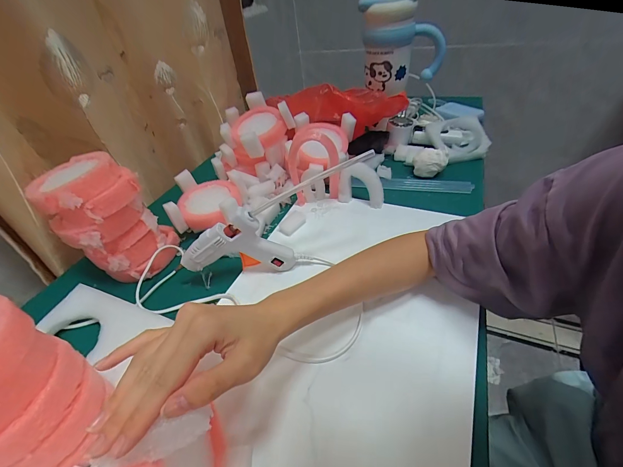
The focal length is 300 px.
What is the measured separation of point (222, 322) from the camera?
192mm

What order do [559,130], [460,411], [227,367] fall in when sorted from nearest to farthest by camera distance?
[227,367]
[460,411]
[559,130]

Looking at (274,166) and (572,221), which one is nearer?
(572,221)

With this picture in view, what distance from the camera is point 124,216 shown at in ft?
1.279

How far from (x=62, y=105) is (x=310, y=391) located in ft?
1.845

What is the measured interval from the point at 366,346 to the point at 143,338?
21.4cm

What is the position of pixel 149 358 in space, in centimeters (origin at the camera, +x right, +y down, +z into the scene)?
(-10.2, 7.9, 18.7)

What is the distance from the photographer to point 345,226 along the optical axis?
0.476 meters

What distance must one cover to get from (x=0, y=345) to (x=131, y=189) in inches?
9.13

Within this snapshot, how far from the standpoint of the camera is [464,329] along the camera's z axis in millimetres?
324

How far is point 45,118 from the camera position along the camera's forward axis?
1.545 feet

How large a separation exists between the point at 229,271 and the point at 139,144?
337 millimetres

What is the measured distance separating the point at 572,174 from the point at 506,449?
337 mm

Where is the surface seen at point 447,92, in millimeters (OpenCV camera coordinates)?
(463, -478, 1011)

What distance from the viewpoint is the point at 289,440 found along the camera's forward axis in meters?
0.260

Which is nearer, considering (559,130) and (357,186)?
(357,186)

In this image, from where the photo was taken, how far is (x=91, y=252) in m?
0.392

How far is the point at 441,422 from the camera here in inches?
10.35

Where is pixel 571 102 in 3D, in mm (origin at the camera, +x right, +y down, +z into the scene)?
(886, -446, 1013)

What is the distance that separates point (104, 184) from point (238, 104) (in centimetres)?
50.3

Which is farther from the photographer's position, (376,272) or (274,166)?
(274,166)

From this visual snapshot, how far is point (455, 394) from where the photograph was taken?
0.280m

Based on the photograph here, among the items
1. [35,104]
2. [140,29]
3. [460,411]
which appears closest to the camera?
[460,411]
